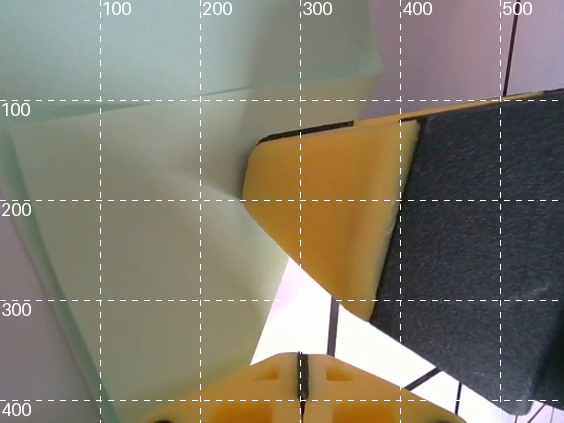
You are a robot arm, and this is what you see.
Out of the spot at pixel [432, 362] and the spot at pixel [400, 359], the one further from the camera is the spot at pixel [400, 359].
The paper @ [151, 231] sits eight centimetres from the camera.
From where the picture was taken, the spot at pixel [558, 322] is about six centimetres away.
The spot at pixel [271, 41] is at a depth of ten centimetres.
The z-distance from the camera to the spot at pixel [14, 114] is seven centimetres.
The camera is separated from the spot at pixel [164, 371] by nine centimetres.
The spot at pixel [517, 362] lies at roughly seven centimetres from the camera.
